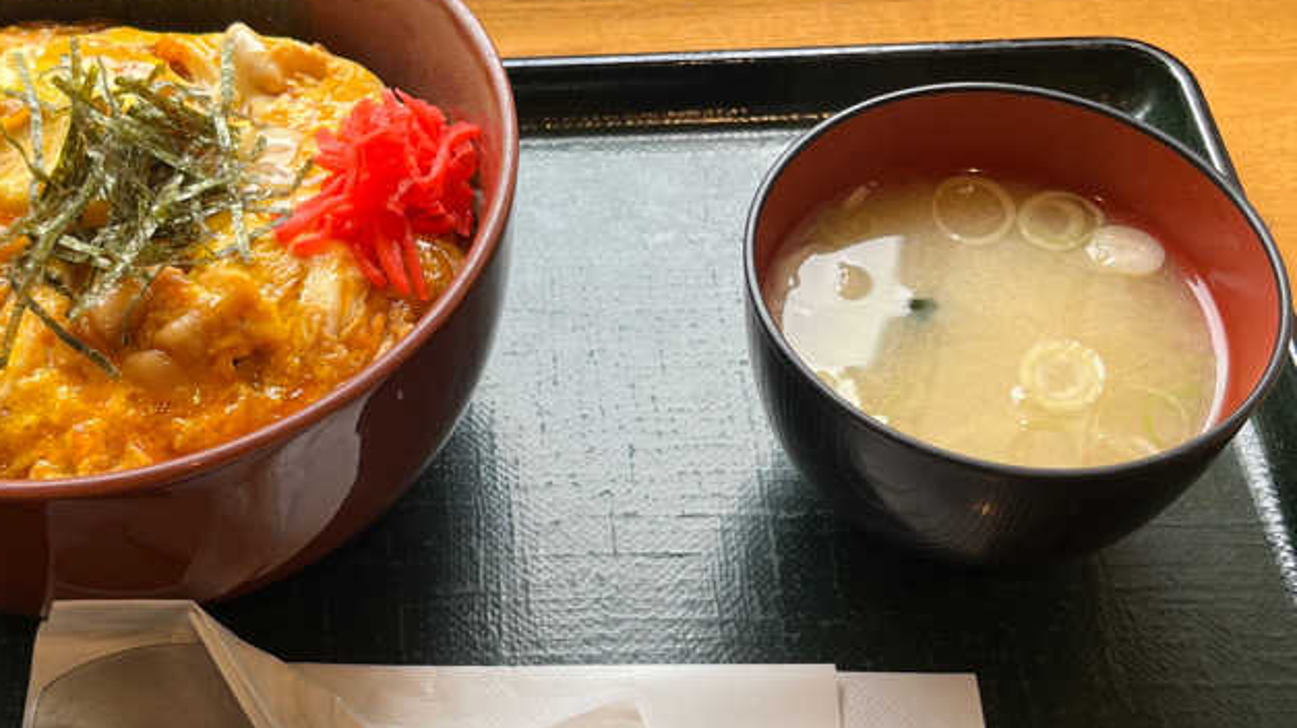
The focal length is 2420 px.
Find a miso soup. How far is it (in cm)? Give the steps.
Location: (1002, 321)
Opposite edges: (776, 263), (1219, 379)
Size in pixels = √((1219 - 776)² + (379 - 263)²) = 458 px
Actual size ≈ 9.0 cm
Distance = focal length × actual size / size in pixels = 2420 × 9.0 / 458 = 47.6 cm
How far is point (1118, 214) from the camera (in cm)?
49.1
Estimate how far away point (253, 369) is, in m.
0.454
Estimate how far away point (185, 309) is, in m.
0.452
